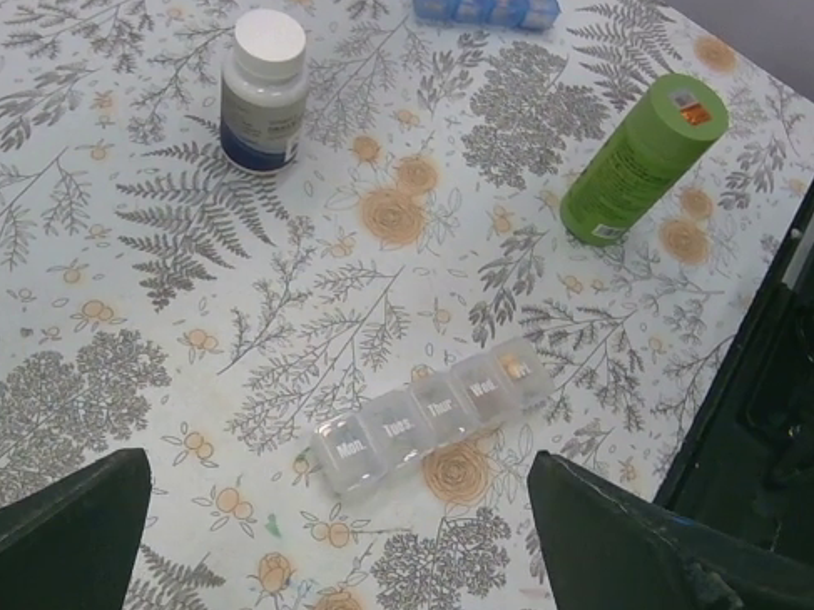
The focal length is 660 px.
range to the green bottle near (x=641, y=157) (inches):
15
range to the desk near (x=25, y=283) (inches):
14
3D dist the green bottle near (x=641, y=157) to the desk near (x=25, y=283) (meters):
0.36
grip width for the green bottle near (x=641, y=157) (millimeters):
47
